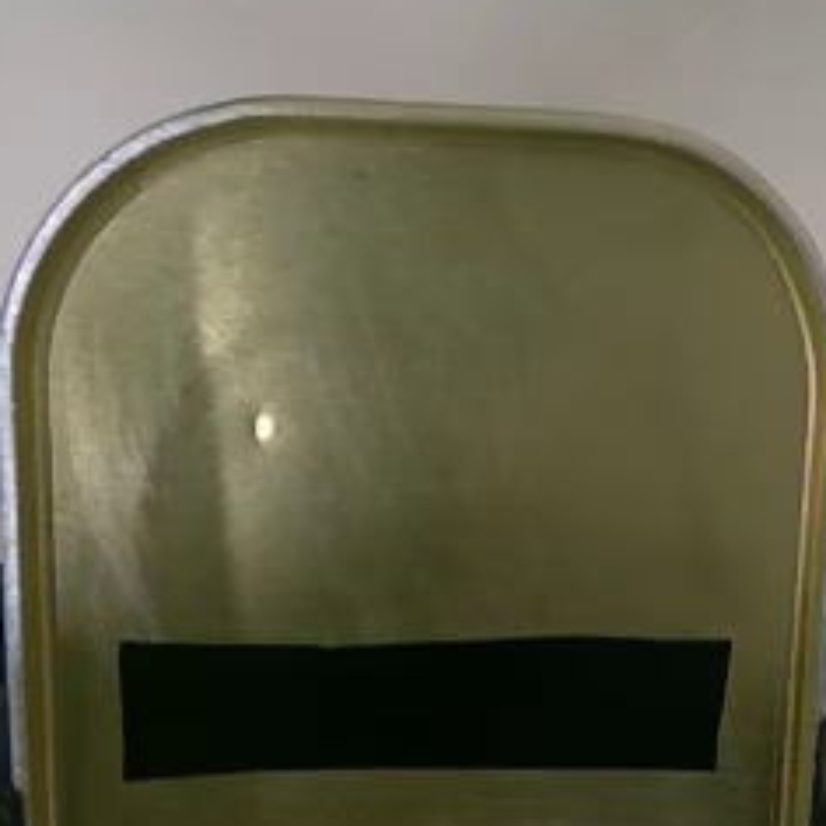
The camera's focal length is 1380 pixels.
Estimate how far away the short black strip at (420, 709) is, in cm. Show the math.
True span ≈ 4.1 cm
Opposite edges: (124, 712), (722, 706)
Apparent span = √((722 - 124)² + (712 - 706)²) = 598 px
Depth = focal length × true span / apparent span = 1380 × 4.1 / 598 = 9.5 cm
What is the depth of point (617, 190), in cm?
9.2
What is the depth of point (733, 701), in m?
0.096
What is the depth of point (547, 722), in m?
0.095
